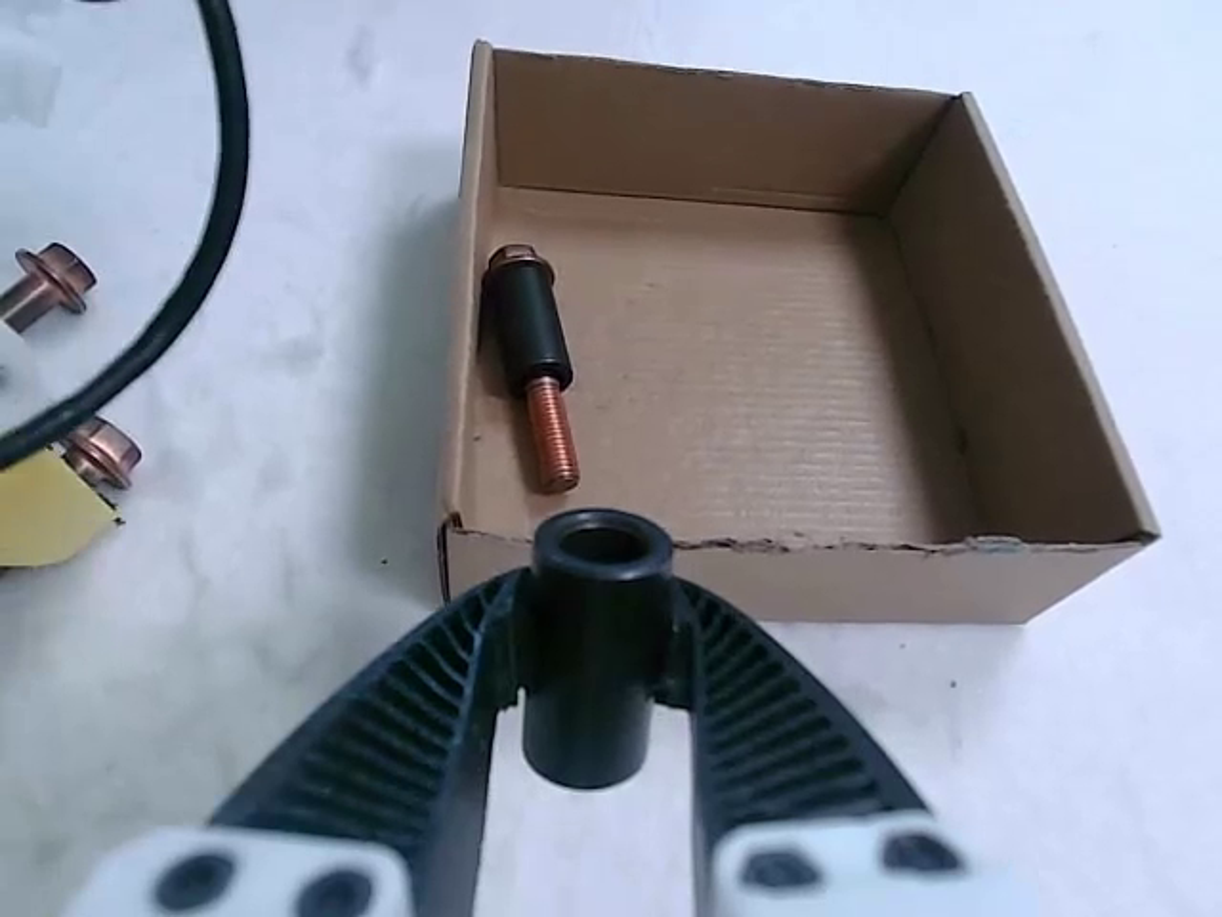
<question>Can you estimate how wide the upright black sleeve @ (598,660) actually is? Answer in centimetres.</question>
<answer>2.2 centimeters.</answer>
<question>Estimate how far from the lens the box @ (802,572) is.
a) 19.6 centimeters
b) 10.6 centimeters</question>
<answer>a</answer>
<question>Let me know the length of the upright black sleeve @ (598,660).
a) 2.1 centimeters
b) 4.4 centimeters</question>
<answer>b</answer>
